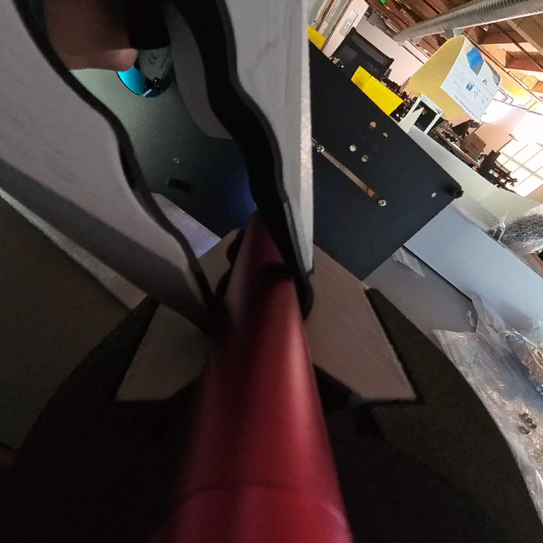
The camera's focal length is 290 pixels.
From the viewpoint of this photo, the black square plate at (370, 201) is 0.19m away.
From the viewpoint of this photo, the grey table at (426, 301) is 0.36m away.
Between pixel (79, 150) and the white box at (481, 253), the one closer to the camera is pixel (79, 150).
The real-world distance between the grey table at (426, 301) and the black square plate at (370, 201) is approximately 0.23m.
